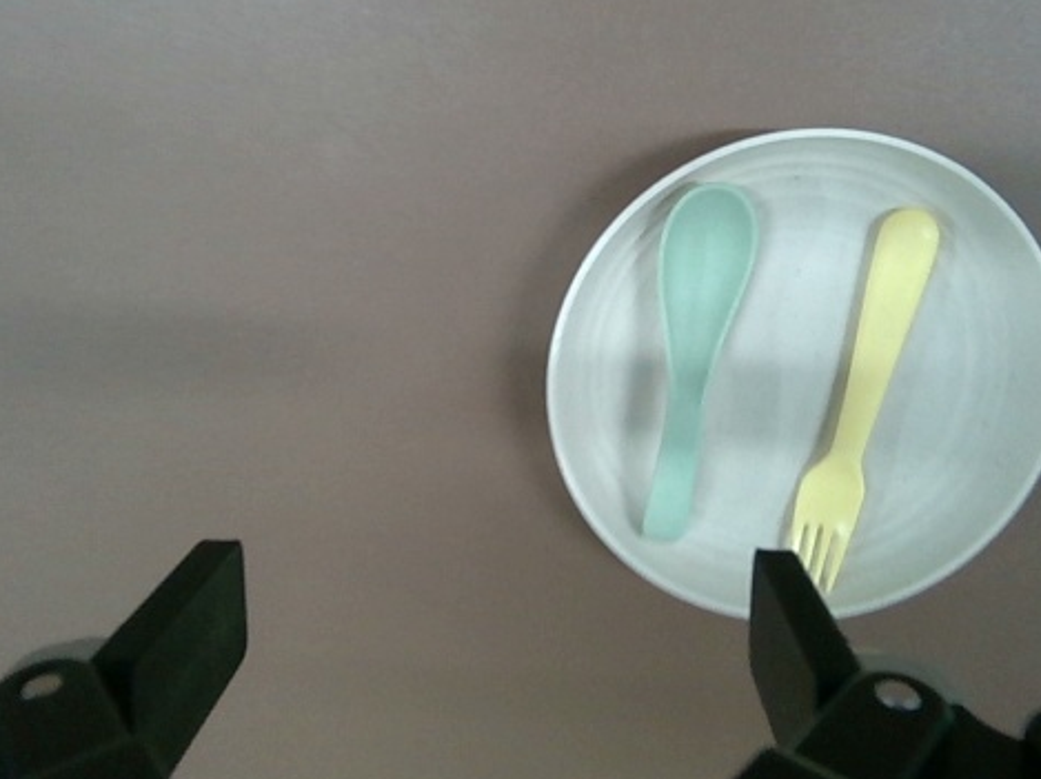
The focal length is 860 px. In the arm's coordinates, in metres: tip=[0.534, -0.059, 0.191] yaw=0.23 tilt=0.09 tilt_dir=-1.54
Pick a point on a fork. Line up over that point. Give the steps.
Fork: at (908, 238)
Spot straight below the gripper: (536, 338)
Gap right in the picture ≈ 0.146 m
Gap up in the picture ≈ 0.041 m
Picture right, in the arm's axes = (cos(yaw), sin(yaw)) = (cos(0.23), sin(0.23)) = (0.974, 0.228)
Picture up, in the arm's axes = (-sin(yaw), cos(yaw)) = (-0.228, 0.974)
Move = gap right × picture right + gap up × picture up = 0.146 × (0.974, 0.228) + 0.041 × (-0.228, 0.974) = (0.133, 0.073) m
Target = tip + move = (0.534, -0.059) + (0.133, 0.073) = (0.667, 0.014) m
Distance to move = √(0.133² + 0.073²) = 0.152 m
Lined up before the move (within 0.02 m)? 0.152 ≥ 0.02, so no
